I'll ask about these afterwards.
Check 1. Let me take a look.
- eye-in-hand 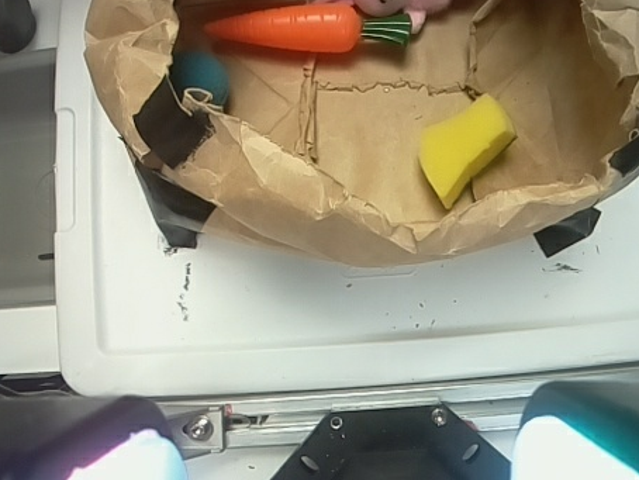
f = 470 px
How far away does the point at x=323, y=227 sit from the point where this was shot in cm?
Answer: 18
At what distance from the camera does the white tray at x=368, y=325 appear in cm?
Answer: 28
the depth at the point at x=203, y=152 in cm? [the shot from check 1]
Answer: 19
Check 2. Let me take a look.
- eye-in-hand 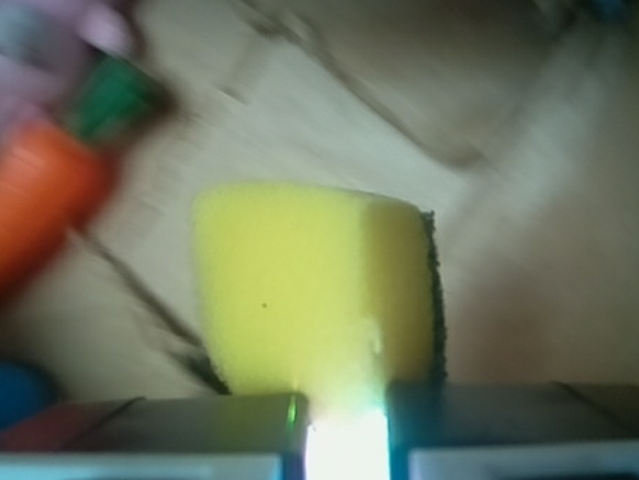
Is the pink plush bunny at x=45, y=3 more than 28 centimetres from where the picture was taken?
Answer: no
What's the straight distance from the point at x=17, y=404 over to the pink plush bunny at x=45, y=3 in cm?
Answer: 14
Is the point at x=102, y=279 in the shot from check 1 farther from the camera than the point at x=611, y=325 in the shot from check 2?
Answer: yes
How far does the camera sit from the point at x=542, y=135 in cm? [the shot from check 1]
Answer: 29
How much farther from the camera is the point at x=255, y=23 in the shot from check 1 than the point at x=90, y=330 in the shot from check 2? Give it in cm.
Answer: 11
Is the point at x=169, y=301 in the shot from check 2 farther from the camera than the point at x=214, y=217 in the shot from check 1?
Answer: no
